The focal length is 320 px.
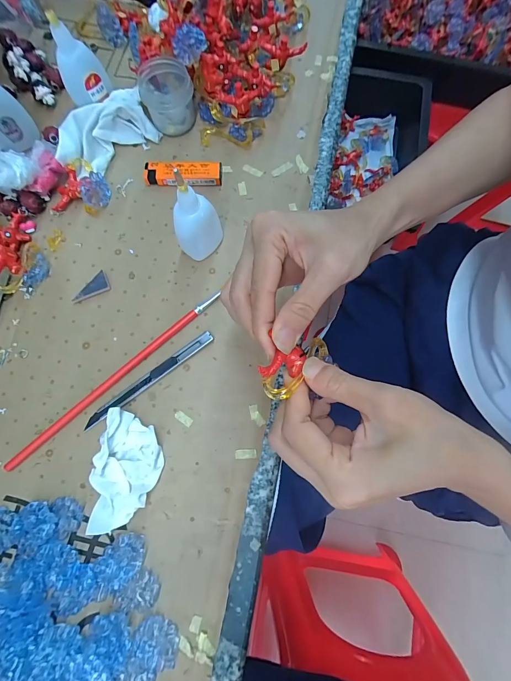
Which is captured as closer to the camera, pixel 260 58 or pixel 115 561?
pixel 115 561

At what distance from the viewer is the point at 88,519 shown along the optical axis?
270 millimetres

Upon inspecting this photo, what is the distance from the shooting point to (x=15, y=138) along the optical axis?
0.344 meters

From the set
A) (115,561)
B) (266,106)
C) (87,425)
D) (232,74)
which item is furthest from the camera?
(266,106)

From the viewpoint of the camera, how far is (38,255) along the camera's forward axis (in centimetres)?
32.4

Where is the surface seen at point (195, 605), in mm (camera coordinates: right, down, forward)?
(-49, 216, 261)

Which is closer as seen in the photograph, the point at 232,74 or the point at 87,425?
the point at 87,425

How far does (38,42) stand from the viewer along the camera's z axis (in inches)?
15.52

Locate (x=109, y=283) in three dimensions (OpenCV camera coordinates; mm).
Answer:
(-145, -56, 320)

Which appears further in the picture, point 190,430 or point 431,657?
point 431,657

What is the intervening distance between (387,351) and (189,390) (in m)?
0.260

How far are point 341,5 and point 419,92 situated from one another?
0.277 metres

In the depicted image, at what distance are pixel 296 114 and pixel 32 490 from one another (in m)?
0.467

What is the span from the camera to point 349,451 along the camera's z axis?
170 mm

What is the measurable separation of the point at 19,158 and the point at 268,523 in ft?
1.345

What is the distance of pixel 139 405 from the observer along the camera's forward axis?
0.967ft

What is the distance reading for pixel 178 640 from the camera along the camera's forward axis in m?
0.254

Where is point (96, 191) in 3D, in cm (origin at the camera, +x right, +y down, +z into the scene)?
(-16.5, -15.4, 33.2)

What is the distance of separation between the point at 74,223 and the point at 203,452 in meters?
0.270

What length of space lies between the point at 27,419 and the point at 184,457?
150 millimetres

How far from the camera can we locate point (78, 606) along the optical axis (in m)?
0.254

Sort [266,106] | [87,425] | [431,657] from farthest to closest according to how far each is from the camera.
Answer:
1. [431,657]
2. [266,106]
3. [87,425]

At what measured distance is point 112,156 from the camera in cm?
35.5
